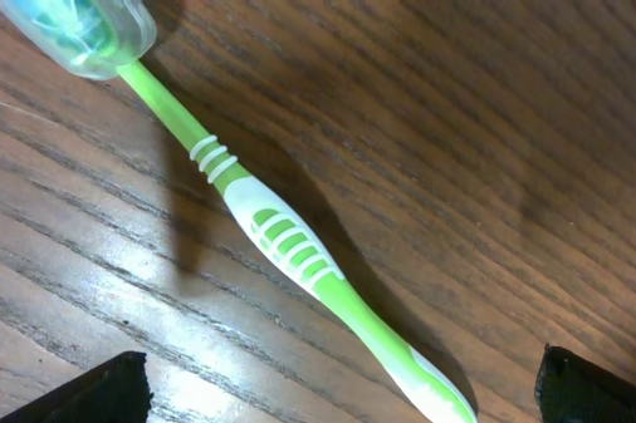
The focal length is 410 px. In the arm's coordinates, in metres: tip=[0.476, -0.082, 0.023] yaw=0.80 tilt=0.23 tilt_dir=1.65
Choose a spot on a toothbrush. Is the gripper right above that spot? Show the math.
Toothbrush: pixel (96, 33)
Where the gripper would land: (317, 308)
Offset right in the picture ≈ -0.051 m
Offset up in the picture ≈ 0.075 m
Picture right, in the arm's axes = (cos(yaw), sin(yaw)) = (cos(0.80), sin(0.80)) = (0.697, 0.717)
Picture up, in the arm's axes = (-sin(yaw), cos(yaw)) = (-0.717, 0.697)
Move = offset right × picture right + offset up × picture up = -0.051 × (0.697, 0.717) + 0.075 × (-0.717, 0.697) = (-0.089, 0.016) m
New position = tip + move = (0.476, -0.082) + (-0.089, 0.016) = (0.387, -0.066) m
Distance to move = √((-0.089)² + 0.016²) = 0.090 m
Lined up (within 0.02 m)? 0.090 ≥ 0.02, so no
